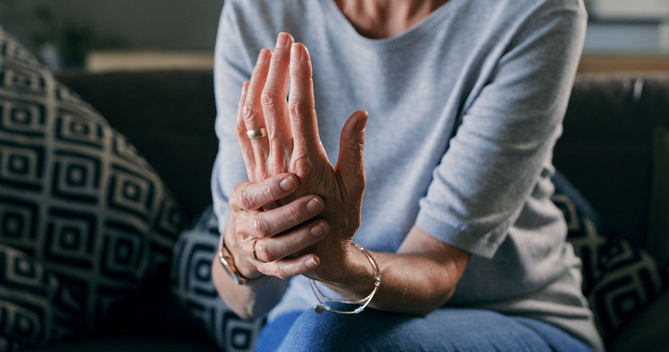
(1) open gripper how much for the beaded bracelet at <348, 302>?
A) 312 millimeters
B) 102 millimeters
C) 58 millimeters
D) 178 millimeters
Solution: C
(2) What is the depth value of the beaded bracelet at <348, 302>?
A) 640 millimeters
B) 1921 millimeters
C) 1109 millimeters
Solution: A
